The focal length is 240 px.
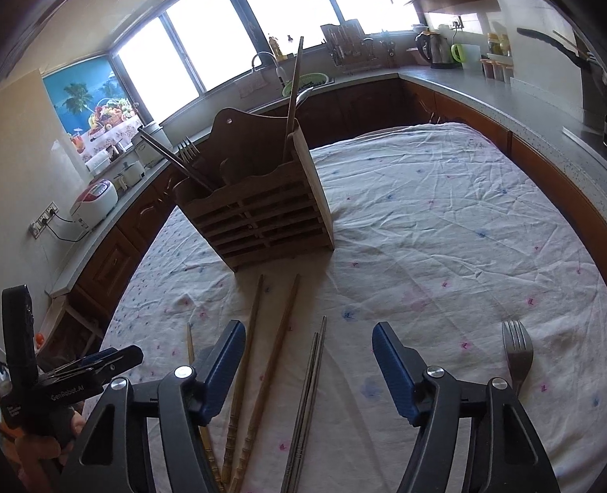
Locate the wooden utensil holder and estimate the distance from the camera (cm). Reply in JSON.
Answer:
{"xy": [264, 213], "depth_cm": 24.9}

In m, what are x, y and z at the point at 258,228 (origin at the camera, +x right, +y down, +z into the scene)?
(-0.050, -0.020, 0.263)

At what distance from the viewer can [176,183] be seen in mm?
1344

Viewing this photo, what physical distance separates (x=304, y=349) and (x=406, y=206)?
21.1 centimetres

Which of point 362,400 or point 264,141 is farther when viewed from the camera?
point 264,141

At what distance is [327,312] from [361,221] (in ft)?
0.42

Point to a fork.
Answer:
(517, 353)

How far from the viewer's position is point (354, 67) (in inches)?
48.95

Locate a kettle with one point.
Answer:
(435, 50)

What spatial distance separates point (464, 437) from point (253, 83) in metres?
2.04

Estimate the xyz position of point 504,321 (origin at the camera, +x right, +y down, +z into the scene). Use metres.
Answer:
(0.171, 0.060, 0.143)

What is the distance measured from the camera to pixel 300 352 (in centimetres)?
20.0

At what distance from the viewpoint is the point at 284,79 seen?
1.38 meters

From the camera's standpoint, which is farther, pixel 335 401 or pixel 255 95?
pixel 255 95

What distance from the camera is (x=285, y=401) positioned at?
17.0cm

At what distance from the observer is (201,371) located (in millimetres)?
75

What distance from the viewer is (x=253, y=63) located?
1.38 metres

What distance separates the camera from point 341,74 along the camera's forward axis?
1.31m

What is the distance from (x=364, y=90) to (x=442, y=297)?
1248 millimetres

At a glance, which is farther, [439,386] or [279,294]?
[279,294]
